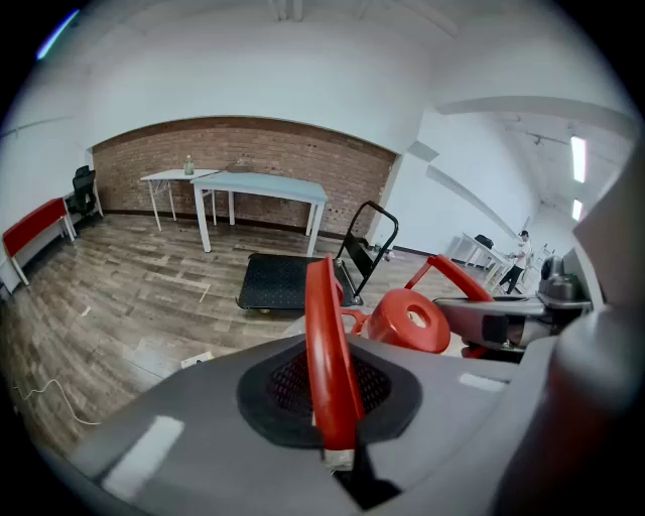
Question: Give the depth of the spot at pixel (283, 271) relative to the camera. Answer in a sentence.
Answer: The range from the camera to the spot at pixel (283, 271) is 1.20 metres.

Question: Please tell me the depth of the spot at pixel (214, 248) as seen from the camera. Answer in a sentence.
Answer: Relative to the camera, the spot at pixel (214, 248) sits at a depth of 1.47 metres.

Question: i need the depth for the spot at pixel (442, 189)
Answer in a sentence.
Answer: The spot at pixel (442, 189) is at a depth of 1.96 metres.

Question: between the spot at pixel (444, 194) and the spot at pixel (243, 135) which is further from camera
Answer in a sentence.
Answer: Between the spot at pixel (444, 194) and the spot at pixel (243, 135), the more distant from the lens is the spot at pixel (444, 194).

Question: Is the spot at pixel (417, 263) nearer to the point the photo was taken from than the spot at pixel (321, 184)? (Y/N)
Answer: N

